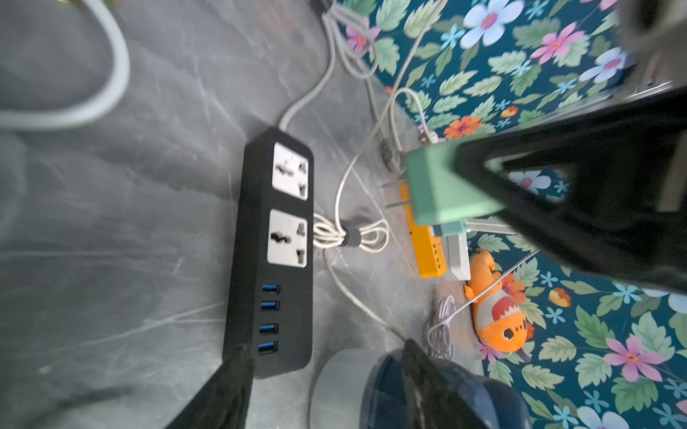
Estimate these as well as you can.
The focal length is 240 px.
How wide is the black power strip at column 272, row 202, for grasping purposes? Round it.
roughly 6cm
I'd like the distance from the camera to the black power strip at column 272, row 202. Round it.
roughly 16cm
